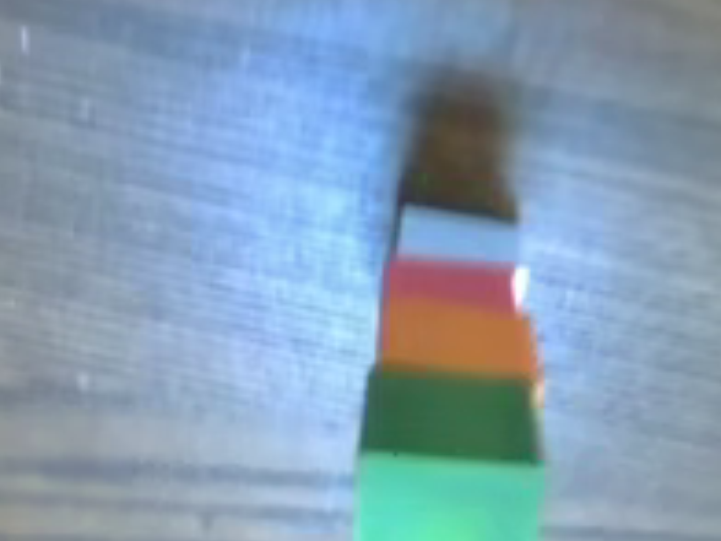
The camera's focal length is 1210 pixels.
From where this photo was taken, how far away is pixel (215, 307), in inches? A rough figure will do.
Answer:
11 in
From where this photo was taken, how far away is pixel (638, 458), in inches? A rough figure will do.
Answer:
11 in
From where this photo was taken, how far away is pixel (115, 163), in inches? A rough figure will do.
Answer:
10 in
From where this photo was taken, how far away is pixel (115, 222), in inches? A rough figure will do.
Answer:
10 in
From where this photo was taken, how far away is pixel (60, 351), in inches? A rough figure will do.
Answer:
11 in
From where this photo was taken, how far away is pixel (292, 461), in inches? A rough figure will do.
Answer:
11 in
